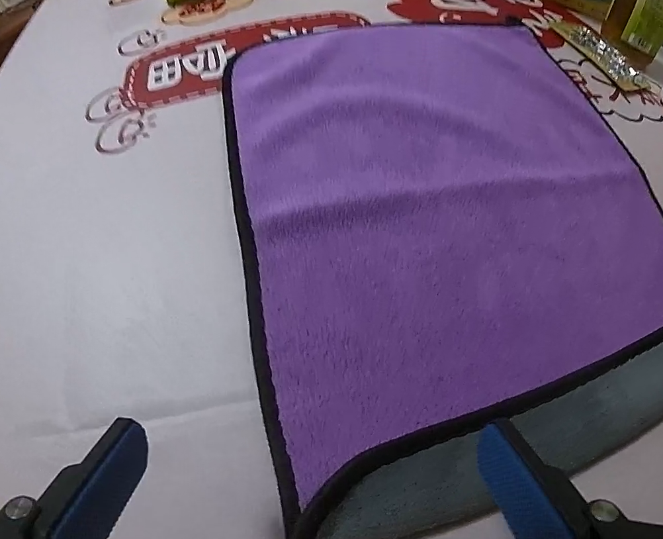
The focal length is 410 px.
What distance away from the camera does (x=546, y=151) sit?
0.806ft

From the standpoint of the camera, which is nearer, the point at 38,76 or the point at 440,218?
the point at 440,218

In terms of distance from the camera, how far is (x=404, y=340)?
7.31 inches

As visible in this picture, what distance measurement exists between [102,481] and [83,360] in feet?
0.427

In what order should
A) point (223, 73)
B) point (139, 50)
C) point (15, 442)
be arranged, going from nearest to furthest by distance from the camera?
point (15, 442)
point (223, 73)
point (139, 50)

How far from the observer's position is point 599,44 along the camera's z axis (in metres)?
0.331

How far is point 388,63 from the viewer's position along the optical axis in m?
0.278

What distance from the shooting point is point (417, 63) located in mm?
280

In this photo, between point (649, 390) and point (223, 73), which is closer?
point (649, 390)

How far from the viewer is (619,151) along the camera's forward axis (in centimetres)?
25.4

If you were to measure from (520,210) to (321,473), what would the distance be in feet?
0.590

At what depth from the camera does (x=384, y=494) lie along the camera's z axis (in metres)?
0.140

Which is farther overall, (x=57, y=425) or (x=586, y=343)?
(x=586, y=343)

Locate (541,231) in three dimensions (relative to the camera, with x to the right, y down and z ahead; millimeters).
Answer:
(123, -24, 216)

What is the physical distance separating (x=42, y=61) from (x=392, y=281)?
0.435 meters

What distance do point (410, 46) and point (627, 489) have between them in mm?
340

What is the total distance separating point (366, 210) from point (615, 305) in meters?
0.157

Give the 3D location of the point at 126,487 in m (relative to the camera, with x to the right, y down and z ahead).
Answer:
(-0.054, 0.057, 0.087)

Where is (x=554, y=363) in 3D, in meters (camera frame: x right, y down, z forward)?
(0.114, 0.045, 0.180)

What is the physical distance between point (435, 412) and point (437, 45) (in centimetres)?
28.2

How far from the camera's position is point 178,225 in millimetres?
218

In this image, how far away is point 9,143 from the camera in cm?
26.1

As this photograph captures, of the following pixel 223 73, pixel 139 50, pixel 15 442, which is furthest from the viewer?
pixel 139 50
